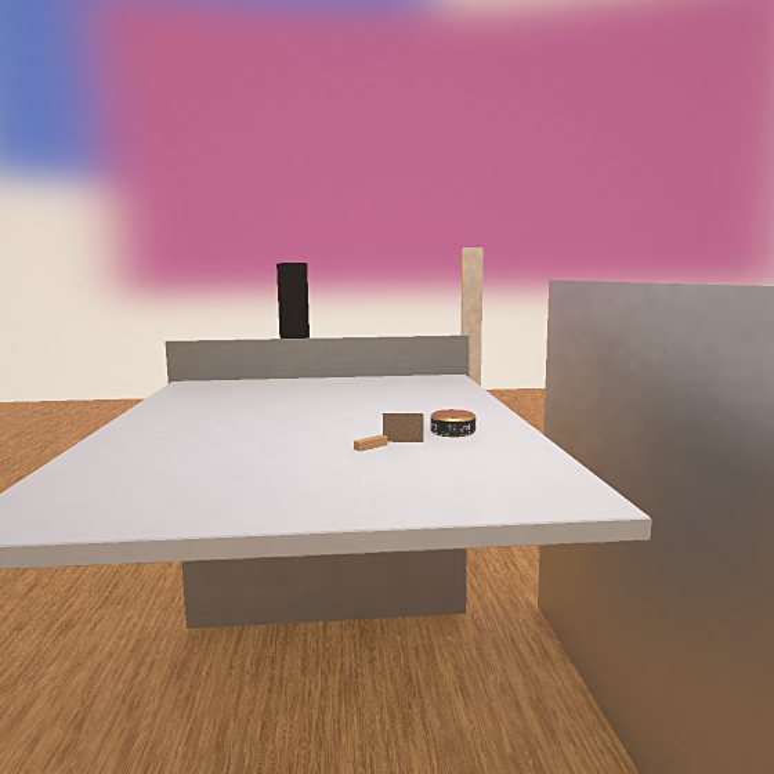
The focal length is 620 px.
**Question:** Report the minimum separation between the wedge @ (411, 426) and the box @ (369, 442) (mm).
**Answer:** 10 millimeters.

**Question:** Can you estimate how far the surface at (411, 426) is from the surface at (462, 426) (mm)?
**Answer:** 98 millimeters.

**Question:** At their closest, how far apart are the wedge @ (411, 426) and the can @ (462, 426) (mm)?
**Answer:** 36 millimeters.

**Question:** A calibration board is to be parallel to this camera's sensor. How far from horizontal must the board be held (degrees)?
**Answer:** 80°.

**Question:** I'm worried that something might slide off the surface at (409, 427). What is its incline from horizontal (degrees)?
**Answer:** 90°.

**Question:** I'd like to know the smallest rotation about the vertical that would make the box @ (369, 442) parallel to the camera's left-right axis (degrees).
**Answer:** 39°.

